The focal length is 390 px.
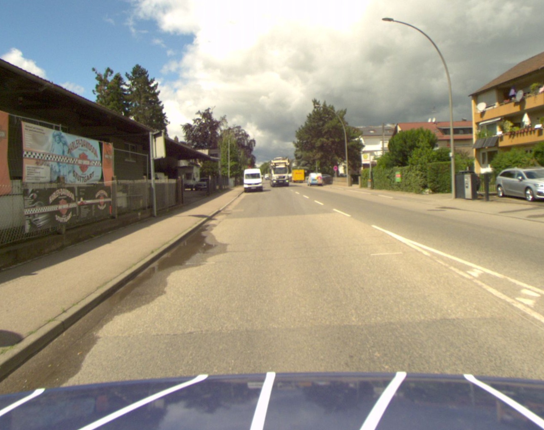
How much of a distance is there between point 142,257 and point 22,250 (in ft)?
7.18

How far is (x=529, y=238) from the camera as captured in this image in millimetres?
9424

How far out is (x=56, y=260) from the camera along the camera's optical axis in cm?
778

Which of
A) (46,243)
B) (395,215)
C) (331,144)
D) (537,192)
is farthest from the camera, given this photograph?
(331,144)

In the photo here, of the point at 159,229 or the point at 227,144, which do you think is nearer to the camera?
the point at 159,229

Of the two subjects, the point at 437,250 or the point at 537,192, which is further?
the point at 537,192

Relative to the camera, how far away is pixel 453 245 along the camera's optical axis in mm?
8643

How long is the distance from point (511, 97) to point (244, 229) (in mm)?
32404

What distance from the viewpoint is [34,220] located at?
7314mm

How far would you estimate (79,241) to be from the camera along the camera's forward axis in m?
9.23

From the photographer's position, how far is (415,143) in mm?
27288

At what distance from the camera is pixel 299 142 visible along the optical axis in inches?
2308

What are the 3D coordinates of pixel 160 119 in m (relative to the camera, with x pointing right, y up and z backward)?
(-20.22, 17.35, -68.63)

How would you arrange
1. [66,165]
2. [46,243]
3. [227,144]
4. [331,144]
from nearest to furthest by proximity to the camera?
1. [46,243]
2. [66,165]
3. [331,144]
4. [227,144]

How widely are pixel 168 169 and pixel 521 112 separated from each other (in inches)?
1311

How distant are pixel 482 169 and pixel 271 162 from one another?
1242 inches

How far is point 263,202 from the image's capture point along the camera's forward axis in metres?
25.1

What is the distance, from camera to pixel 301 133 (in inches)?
2192

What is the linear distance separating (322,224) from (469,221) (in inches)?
193

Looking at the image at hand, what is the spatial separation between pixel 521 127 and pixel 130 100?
5821cm

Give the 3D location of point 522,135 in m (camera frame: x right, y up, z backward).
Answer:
(21.00, 6.68, -31.78)

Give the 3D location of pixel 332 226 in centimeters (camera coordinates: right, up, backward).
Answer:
(195, -34, -1242)

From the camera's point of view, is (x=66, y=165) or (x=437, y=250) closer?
(x=437, y=250)
